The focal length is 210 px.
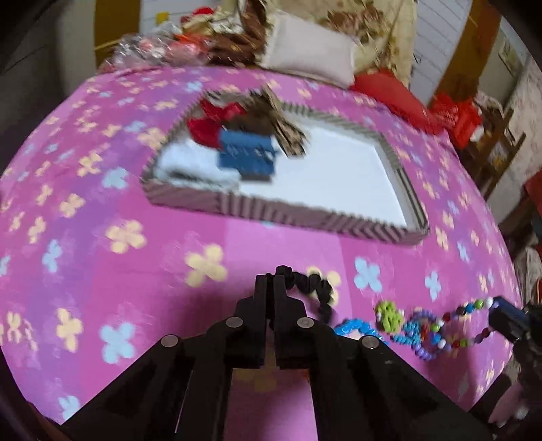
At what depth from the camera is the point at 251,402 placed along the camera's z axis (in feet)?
0.384

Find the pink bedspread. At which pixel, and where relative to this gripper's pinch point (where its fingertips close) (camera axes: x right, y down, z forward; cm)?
[119,271], offset (-13.8, 0.5, 1.9)

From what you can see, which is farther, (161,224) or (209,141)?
(209,141)

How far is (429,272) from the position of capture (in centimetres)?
21.5

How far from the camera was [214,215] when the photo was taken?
20.2 centimetres

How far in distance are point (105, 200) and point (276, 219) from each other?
198mm

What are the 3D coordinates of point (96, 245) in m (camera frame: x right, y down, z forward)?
(-0.177, 0.017, 0.155)

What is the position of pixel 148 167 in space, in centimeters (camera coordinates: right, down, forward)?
(-11.9, -5.8, 17.1)

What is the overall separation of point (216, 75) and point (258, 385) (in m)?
0.641

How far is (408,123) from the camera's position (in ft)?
1.817

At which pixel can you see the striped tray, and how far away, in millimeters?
(288, 207), 182 millimeters

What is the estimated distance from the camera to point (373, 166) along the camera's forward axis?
31.0 cm

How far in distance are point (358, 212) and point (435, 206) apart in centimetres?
21.2

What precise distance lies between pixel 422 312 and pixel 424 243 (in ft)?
0.355

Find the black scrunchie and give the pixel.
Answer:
(317, 288)

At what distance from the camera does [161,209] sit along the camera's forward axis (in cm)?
19.3

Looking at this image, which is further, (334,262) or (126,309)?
(334,262)

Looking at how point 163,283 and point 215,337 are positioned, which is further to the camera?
point 163,283

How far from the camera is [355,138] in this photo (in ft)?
1.117

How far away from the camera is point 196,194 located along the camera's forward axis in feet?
0.572
